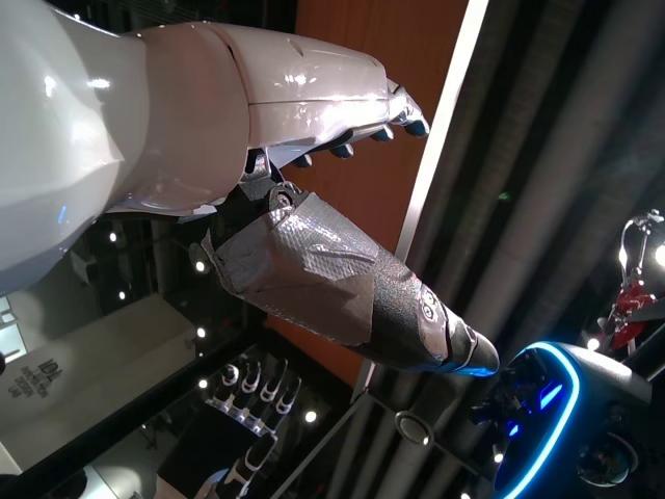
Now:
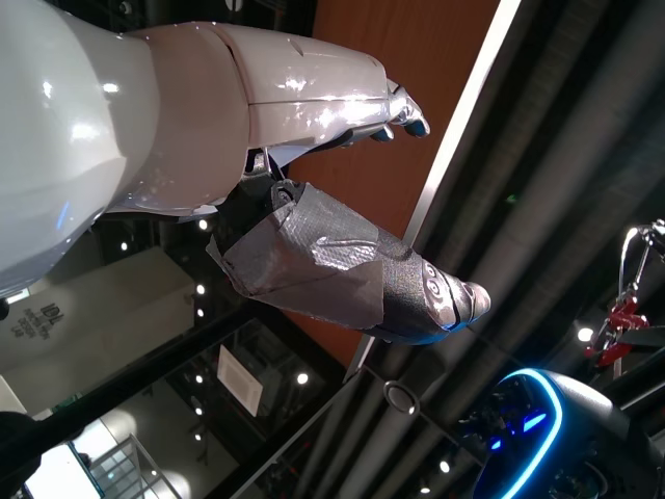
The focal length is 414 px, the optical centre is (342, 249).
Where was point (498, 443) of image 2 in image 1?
[515, 428]
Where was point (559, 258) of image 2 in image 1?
[559, 270]
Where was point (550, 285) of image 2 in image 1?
[553, 298]
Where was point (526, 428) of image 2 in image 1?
[543, 405]
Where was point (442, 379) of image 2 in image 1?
[454, 406]
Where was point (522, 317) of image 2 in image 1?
[528, 334]
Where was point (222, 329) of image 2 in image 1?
[222, 356]
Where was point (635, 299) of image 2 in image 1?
[641, 282]
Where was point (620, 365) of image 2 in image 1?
[634, 345]
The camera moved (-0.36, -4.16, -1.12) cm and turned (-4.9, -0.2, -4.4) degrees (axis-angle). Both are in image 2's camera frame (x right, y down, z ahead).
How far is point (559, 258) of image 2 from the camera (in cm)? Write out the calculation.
In image 1: (559, 270)
Lens distortion: small
Corrected for the turn = (559, 270) rotated by (4.9, 0.2, 4.4) degrees = (559, 251)
Disparity in y = 251 - 258 = -7 px, too small to triangulate
Depth by eye: about 257.5 cm
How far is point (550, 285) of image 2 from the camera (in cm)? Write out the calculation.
In image 1: (553, 298)
Lens distortion: small
Corrected for the turn = (553, 298) rotated by (4.9, 0.2, 4.4) degrees = (550, 278)
Disparity in y = 278 - 285 = -7 px, too small to triangulate
Depth by eye: about 265.5 cm
